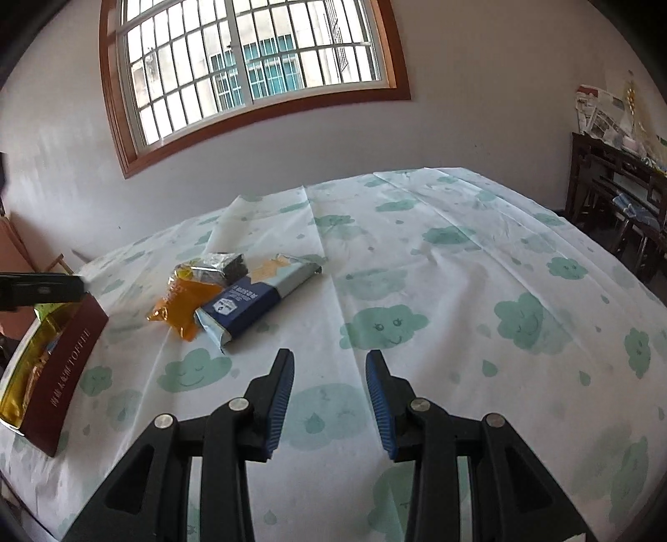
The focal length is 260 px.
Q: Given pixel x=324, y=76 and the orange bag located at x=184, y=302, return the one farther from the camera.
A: pixel x=324, y=76
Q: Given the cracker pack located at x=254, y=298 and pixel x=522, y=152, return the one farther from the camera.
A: pixel x=522, y=152
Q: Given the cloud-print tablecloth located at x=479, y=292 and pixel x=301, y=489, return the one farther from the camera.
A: cloud-print tablecloth located at x=479, y=292
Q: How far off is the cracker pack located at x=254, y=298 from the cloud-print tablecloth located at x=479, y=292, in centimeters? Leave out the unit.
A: 19.9
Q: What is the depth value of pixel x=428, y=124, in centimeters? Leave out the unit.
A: 102.9
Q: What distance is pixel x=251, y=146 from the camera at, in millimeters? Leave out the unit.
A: 1035
